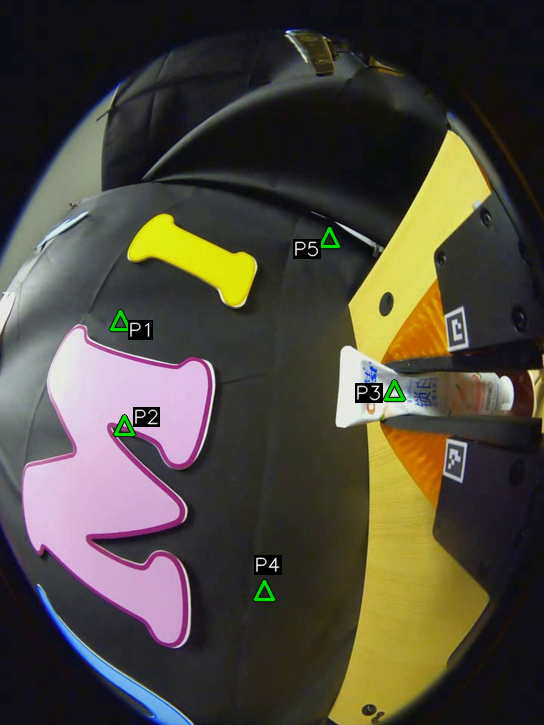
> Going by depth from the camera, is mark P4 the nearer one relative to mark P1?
yes
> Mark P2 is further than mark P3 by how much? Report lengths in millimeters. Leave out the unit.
100
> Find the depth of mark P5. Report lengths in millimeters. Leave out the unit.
664
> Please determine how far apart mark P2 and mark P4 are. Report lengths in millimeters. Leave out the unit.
264
